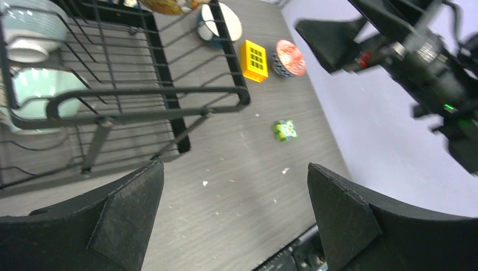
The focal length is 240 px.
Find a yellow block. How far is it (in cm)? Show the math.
Pixel: (254, 71)
Edge pixels: (251, 42), (256, 81)
Size in pixels = √((256 − 251)² + (81 − 42)²) = 39 px
True size ≈ 11.0 cm
Distance from the camera = focal length × true size ÷ size in pixels = 240 × 11.0 ÷ 39 = 67.7 cm
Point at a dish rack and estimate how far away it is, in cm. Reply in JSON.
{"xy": [145, 101], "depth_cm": 46.2}
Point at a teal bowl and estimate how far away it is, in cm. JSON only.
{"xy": [39, 83], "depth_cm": 26.9}
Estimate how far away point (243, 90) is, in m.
0.245
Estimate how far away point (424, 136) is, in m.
0.642
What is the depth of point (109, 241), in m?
0.086
